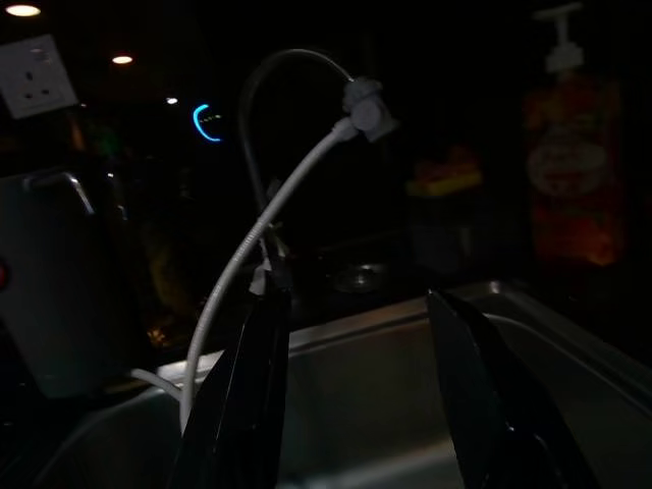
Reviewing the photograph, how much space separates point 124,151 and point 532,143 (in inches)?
17.45

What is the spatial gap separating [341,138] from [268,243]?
0.500 ft

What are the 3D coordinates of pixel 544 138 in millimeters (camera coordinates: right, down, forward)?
(225, -105, 422)

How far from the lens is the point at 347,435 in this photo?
47.3 centimetres

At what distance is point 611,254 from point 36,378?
601 millimetres

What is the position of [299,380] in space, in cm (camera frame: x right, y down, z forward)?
(-2.9, 15.6, 45.8)

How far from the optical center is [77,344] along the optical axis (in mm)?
413

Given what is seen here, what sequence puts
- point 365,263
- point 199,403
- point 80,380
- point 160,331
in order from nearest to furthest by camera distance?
point 199,403, point 80,380, point 160,331, point 365,263

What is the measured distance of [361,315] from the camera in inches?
18.68

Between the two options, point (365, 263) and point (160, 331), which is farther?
point (365, 263)

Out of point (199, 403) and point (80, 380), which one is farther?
point (80, 380)

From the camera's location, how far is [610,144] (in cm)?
39.5

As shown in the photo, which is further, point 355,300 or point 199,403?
point 355,300

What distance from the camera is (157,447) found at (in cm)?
43.8

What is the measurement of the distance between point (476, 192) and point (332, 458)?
13.82 inches

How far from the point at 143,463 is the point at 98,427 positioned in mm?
59

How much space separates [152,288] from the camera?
0.464 metres

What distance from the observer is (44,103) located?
1.566 ft

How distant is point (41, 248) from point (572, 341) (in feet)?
1.610

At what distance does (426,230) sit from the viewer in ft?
1.634

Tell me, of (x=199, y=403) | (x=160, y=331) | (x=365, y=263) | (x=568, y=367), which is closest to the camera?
(x=199, y=403)

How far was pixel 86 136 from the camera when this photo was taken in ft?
1.610

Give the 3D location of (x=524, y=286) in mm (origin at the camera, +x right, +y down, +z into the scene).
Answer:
(217, 51, 450)
